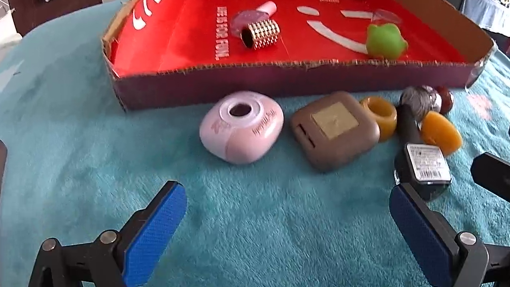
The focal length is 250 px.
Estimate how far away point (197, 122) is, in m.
0.17
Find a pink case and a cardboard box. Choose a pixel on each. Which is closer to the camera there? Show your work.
Pink case: pixel (241, 128), depth ≈ 13.7 cm
Cardboard box: pixel (289, 89), depth ≈ 18.3 cm
Comparison: 13.7 < 18.3
Closer: pink case
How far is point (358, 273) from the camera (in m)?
0.10
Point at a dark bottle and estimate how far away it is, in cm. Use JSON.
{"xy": [423, 161], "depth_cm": 13.8}
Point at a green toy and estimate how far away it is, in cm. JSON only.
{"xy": [386, 41], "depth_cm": 22.7}
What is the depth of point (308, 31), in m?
0.28
